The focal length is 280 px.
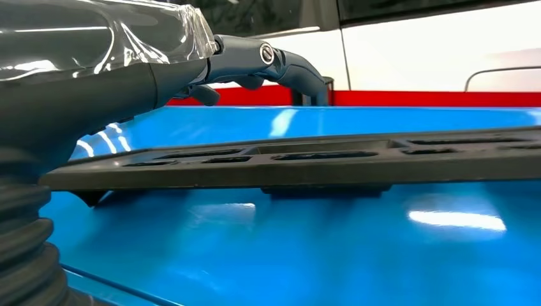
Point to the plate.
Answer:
(319,162)

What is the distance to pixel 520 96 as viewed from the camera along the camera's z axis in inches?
15.45
